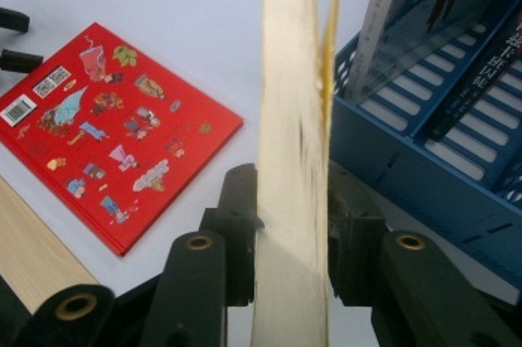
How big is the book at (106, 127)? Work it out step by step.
True size ≈ 17.4 cm
Opposite edges: (49, 188), (163, 67)
Size in the image = sqrt((163 - 49)^2 + (188 - 67)^2) = 166 px
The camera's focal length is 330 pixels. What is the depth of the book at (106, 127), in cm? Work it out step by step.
Distance = focal length * true size / size in the image = 330 * 17.4 / 166 = 34.6 cm
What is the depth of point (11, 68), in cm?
36.2
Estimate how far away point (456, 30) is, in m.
0.35
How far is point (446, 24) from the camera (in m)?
0.32
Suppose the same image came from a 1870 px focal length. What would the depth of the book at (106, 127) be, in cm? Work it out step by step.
Distance = focal length * true size / size in the image = 1870 * 17.4 / 166 = 196.0 cm
